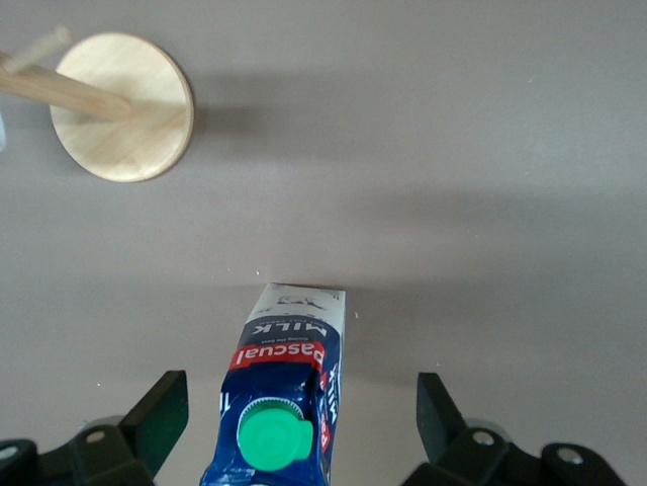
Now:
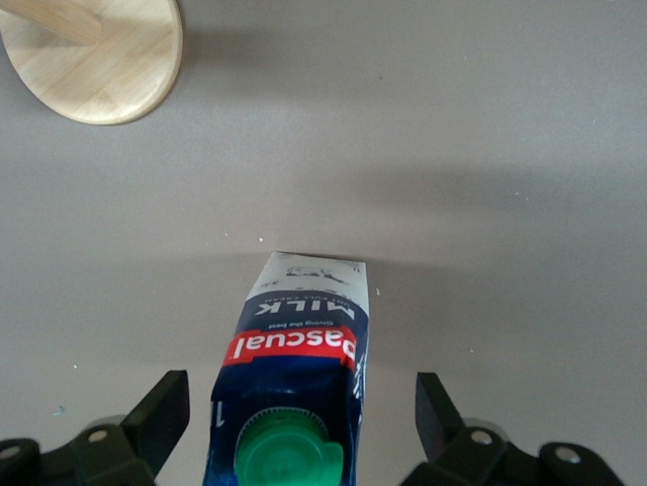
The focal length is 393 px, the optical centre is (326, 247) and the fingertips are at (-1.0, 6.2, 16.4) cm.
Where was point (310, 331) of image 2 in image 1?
[291, 344]
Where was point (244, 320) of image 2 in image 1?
[244, 338]
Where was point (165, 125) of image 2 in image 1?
[179, 181]
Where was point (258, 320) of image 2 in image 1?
[254, 337]
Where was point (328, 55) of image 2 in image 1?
[310, 124]
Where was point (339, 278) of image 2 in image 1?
[319, 305]
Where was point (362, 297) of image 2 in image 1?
[336, 319]
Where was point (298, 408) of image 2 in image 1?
[281, 398]
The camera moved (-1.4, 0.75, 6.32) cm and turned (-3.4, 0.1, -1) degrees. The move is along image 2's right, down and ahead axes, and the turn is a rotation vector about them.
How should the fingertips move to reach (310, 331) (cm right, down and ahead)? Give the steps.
In image 1: (291, 344)
Lens distortion: small
With the camera's turn undone = (291, 344) rotated by (3.4, -0.1, 1) degrees = (289, 319)
Parallax in x = 289 − 310 = -21 px
Pixels from centre = 289 − 326 = -37 px
Depth = (focal length × move right − pixels from centre × move ahead) / parallax = (393 × (-1.4) − (-37) × 6.32) / (-21) = (-550.2 − (-233.84)) / (-21) = -316.36 / (-21) = 15.1 cm
Right of the camera = (x − centre x) × depth / focal length = (310 − 326) × 15.1 / 393 = -0.6 cm
Down from the camera = (y − centre y) × depth / focal length = (331 − 247) × 15.1 / 393 = 3.2 cm
From the fingertips = (right, down, depth) − fingertips = (-0.6, 3.2, 15.1) − (-1.0, 6.2, 16.4) = (0.4, -3.0, -1.3) cm
Between the fingers? no
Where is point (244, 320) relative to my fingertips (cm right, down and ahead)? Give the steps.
In image 1: (244, 338)
Lens distortion: small
With the camera's turn undone = (244, 338) rotated by (3.4, -0.1, 1) degrees = (243, 312)
Parallax in y = 312 − 320 = -8 px, too small to triangulate
Estimated depth ≈ 18.1 cm
Right of the camera = (x − centre x) × depth / focal length = (244 − 326) × 18.1 / 393 = -3.8 cm
Down from the camera = (y − centre y) × depth / focal length = (320 − 247) × 18.1 / 393 = 3.4 cm
From the fingertips = (right, down, depth) − fingertips = (-3.8, 3.4, 18.1) − (-1.0, 6.2, 16.4) = (-2.8, -2.8, 1.7) cm
Between the fingers? no
